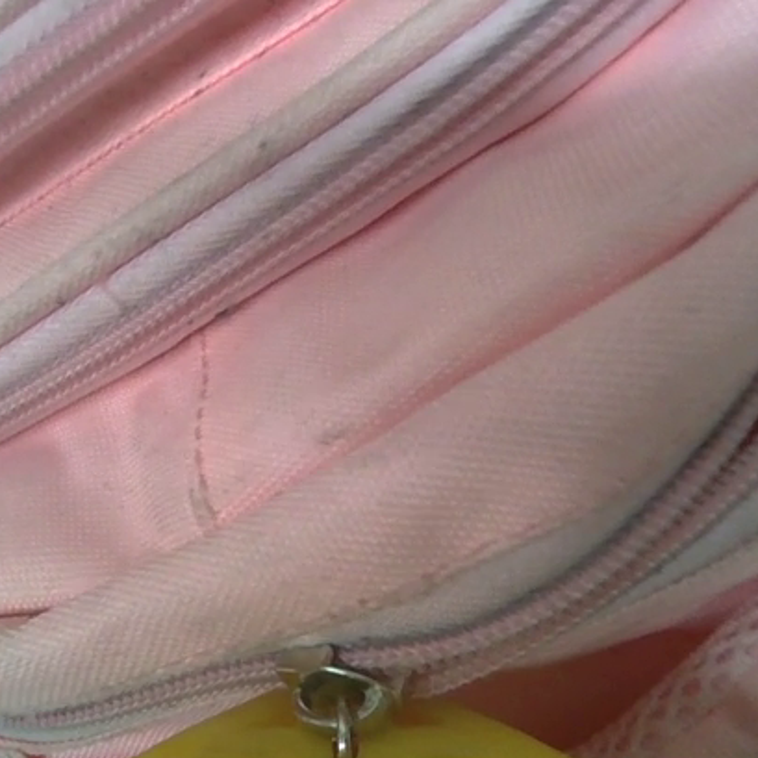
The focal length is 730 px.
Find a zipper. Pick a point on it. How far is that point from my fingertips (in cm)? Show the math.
Where the fingertips would meet: pixel (347, 722), depth ~ 9.3 cm
Zipper: pixel (12, 369), depth ~ 12.2 cm
Forward = object depth - fingertip depth = 12.2 - 9.3 = 2.9 cm
Right of the fingertips ~ -5.5 cm
Down from the fingertips ~ -4.8 cm
Straight-line distance = sqrt(forward**2 + right**2 + down**2) = sqrt(2.9**2 + (-5.5)**2 + (-4.8)**2) = 7.9 cm
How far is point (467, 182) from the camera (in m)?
0.11
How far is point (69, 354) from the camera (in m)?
0.12
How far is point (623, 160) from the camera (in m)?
0.10
